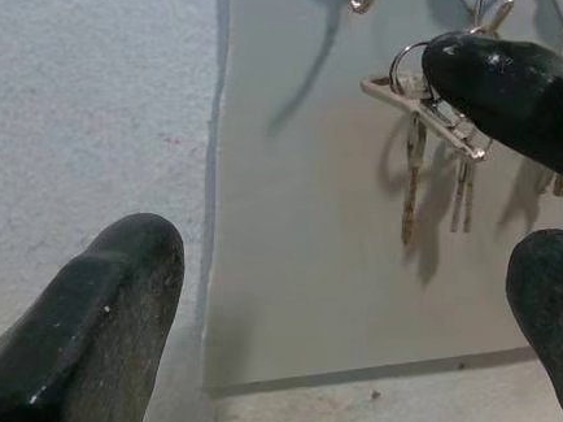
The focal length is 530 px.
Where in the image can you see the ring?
(406,73)

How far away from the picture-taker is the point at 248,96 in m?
0.21

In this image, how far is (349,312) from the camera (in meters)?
0.25

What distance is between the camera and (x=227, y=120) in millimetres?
212

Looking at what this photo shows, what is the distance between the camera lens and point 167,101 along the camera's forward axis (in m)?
0.20

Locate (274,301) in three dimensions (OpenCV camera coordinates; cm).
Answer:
(-0.3, 4.1, 23.9)

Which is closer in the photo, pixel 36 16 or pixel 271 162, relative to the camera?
pixel 36 16

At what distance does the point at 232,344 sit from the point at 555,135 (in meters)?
0.16

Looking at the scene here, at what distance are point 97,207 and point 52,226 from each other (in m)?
0.02

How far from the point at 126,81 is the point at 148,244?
129 mm

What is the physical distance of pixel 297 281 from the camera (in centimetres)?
23.9

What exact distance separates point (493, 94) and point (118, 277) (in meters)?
0.13

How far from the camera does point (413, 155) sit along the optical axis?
9.41 inches

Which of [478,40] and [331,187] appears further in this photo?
[331,187]

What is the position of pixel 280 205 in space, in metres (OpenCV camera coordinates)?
(0.000, -0.002, 0.226)

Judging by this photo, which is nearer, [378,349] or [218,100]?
[218,100]

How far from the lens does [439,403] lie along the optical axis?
29.3cm

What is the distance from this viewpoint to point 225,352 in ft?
0.78

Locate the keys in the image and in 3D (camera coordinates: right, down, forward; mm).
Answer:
(415, 142), at (62, -31, 238)
